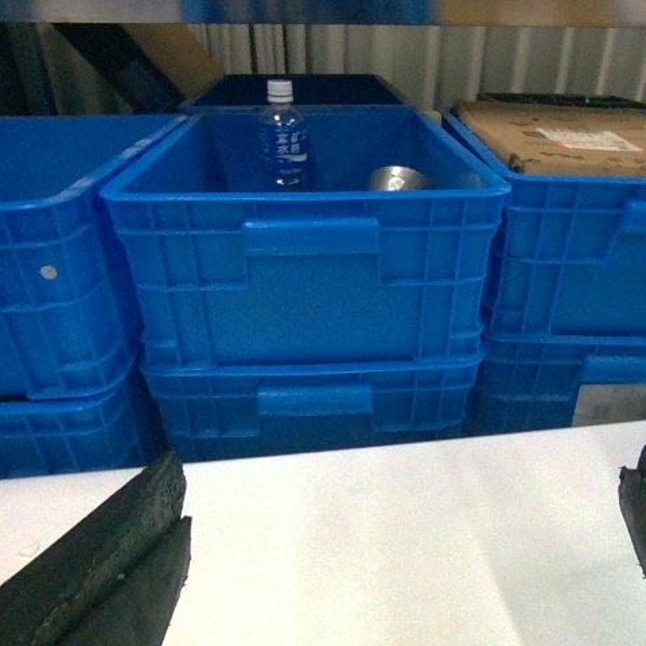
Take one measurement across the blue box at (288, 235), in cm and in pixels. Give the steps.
Real size ≈ 29.1 cm
Opposite edges: (123, 241), (495, 229)
Size in pixels = √((495 - 123)² + (241 - 229)²) = 372 px
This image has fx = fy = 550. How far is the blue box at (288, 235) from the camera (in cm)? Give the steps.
Depth = focal length × real size / size in pixels = 550 × 29.1 / 372 = 43.0 cm
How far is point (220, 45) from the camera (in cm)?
164.0
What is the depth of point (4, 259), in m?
0.37
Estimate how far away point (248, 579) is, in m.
0.36
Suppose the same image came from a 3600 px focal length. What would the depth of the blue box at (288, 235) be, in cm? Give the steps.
Depth = focal length × real size / size in pixels = 3600 × 29.1 / 372 = 281.6 cm
